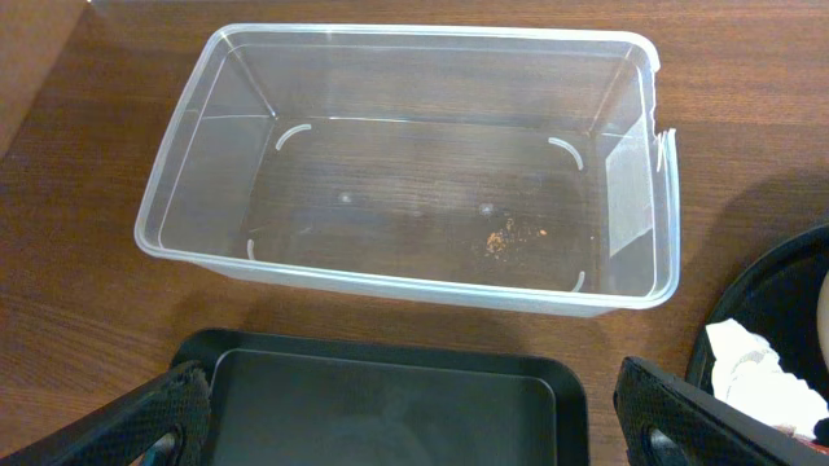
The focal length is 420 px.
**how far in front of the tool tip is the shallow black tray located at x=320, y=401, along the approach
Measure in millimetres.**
about 146 millimeters

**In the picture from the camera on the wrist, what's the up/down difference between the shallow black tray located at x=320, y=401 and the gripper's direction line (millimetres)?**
169 millimeters down

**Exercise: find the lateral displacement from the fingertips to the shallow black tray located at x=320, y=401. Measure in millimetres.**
69 millimeters left

